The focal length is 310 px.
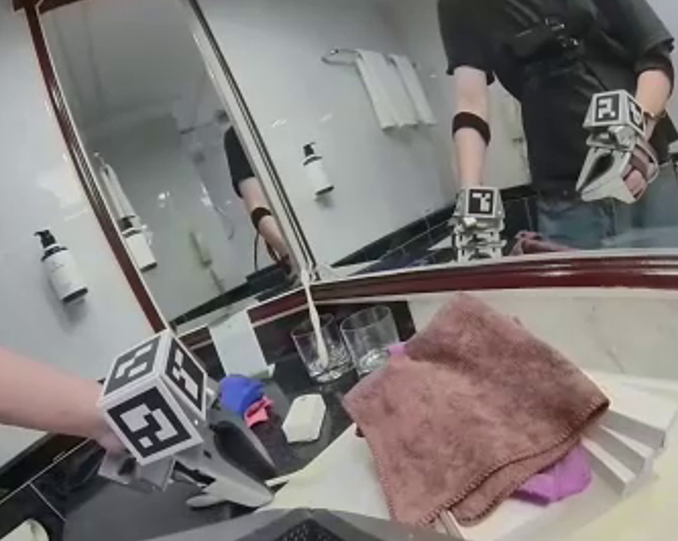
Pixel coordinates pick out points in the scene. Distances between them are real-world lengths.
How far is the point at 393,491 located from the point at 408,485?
0.48 inches

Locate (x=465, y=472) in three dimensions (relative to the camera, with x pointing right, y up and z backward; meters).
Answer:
(0.081, -0.119, -0.154)

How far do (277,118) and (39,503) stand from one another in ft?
4.17

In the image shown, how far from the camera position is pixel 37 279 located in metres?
0.50

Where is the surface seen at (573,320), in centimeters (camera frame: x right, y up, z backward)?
(24.5, -3.9, -28.1)

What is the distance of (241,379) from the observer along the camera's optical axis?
505 millimetres

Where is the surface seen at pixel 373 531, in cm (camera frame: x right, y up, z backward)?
(1.2, -7.5, -6.9)

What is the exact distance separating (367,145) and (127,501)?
4.395 feet

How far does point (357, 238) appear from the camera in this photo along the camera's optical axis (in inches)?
45.30

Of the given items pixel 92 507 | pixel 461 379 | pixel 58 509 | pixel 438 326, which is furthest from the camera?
pixel 58 509

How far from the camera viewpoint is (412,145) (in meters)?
1.49

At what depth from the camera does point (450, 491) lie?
0.15 metres

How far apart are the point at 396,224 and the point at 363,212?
19.6 centimetres

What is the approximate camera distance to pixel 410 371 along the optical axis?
0.800 ft

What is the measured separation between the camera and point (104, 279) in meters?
0.60

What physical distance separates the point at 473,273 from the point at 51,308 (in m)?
0.80

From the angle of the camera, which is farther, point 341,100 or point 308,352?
point 341,100

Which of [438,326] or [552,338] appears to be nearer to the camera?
[438,326]

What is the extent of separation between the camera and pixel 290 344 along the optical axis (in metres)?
0.64

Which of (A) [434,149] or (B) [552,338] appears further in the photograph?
(A) [434,149]

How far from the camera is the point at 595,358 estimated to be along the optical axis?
10.66 inches

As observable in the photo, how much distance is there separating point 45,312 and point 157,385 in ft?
1.96

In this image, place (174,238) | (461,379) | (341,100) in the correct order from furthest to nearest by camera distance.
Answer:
(174,238) → (341,100) → (461,379)
